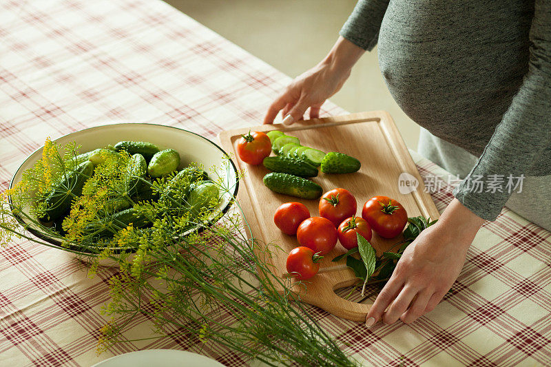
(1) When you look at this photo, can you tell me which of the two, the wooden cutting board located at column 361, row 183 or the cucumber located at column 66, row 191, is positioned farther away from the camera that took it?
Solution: It would be the wooden cutting board.
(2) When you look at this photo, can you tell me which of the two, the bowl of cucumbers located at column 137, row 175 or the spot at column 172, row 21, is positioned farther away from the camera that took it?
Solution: It would be the spot at column 172, row 21.
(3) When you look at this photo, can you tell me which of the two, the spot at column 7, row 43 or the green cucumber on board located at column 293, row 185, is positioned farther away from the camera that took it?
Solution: It would be the spot at column 7, row 43.
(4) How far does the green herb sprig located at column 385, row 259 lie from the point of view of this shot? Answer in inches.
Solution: It's 47.2 inches away.
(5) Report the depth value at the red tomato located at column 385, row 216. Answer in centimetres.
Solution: Its depth is about 123.2 centimetres.
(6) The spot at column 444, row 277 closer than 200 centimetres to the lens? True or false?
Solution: True
